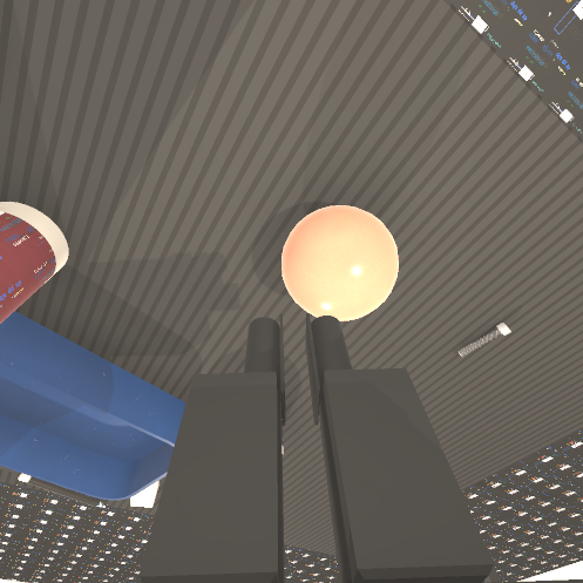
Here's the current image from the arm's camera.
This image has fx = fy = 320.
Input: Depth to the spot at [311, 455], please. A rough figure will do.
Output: 15 inches
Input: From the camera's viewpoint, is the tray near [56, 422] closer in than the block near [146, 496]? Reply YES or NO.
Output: YES
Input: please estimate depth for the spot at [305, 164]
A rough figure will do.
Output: 7 inches
